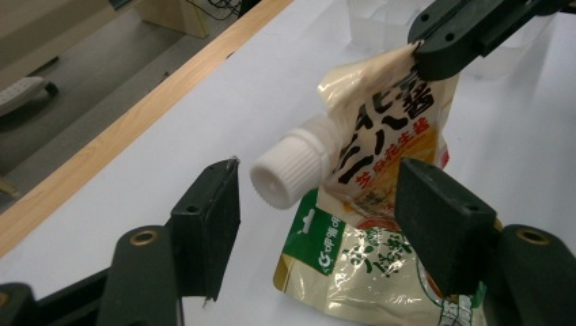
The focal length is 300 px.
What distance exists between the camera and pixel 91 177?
1.269 ft

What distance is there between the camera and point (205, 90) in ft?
1.398

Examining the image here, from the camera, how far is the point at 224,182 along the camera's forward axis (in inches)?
3.39

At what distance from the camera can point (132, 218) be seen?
0.321 meters

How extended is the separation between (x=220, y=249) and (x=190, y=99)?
14.79 inches

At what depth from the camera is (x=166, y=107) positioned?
446mm

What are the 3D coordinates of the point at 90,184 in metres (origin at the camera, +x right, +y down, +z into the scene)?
(-0.241, 0.025, 0.357)

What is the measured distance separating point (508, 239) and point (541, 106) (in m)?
0.363

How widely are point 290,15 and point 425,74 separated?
0.457 metres

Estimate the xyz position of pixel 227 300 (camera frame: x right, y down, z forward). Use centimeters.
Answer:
(-5.4, 12.1, 25.8)

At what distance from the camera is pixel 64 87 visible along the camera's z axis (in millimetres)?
1551

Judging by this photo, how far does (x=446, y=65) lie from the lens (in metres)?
0.108

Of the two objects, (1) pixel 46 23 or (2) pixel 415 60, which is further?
(1) pixel 46 23

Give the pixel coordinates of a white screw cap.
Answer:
(290, 170)

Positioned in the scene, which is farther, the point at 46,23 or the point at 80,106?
the point at 80,106

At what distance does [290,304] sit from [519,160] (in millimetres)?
265

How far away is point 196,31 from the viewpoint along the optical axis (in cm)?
163.1

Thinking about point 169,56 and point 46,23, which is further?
point 169,56
